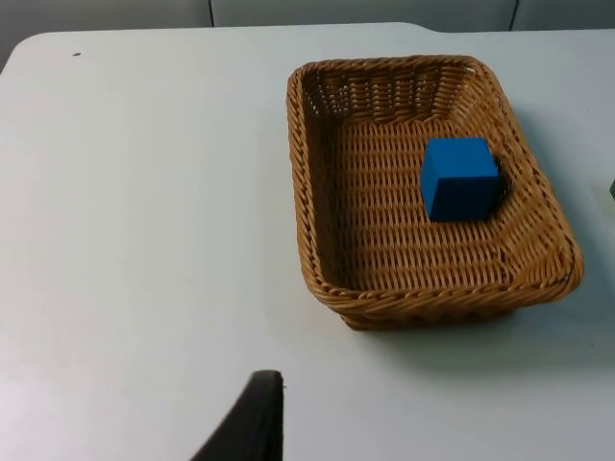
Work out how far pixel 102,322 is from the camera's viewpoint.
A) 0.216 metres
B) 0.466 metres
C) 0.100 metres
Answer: B
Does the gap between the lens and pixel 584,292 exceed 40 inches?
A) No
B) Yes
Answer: A
